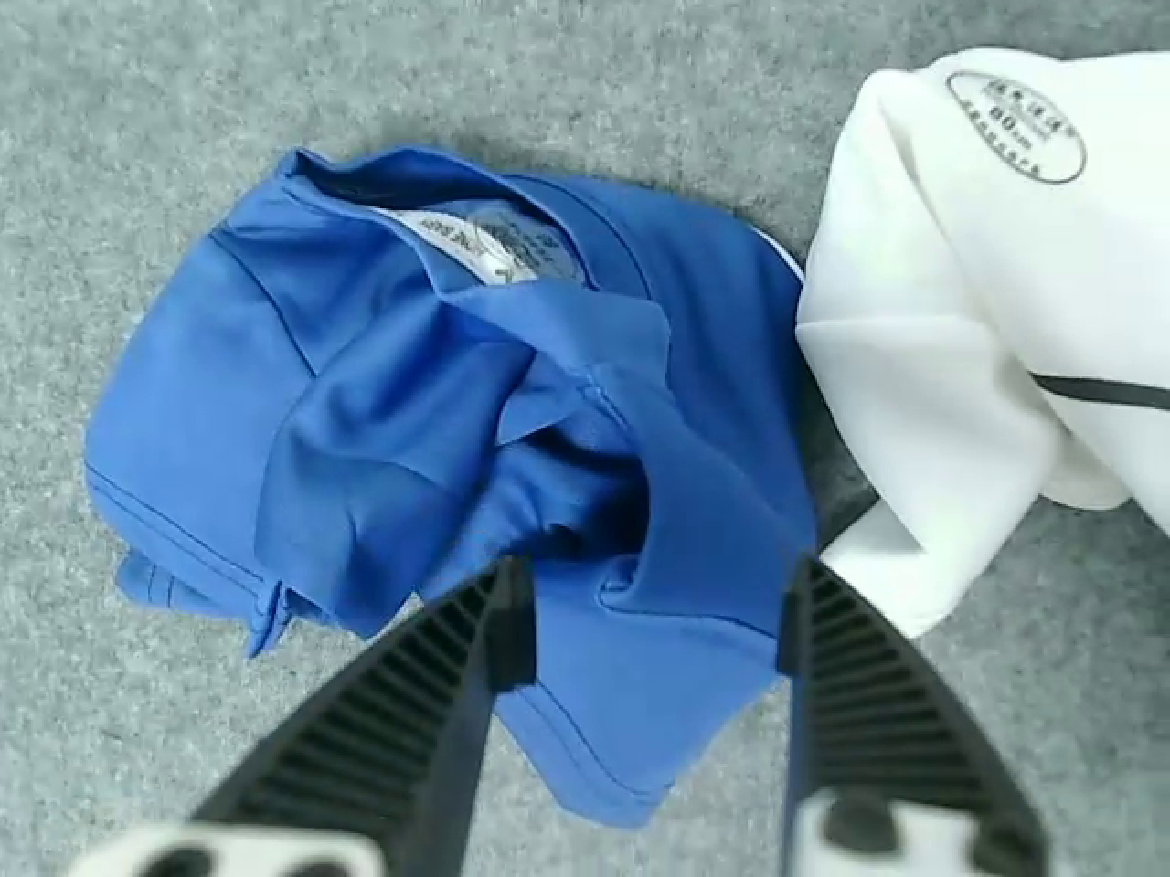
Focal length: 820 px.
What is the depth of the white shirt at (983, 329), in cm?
18.1
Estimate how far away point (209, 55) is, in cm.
27.9
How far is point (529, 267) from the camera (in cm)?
20.1
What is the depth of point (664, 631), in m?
0.18
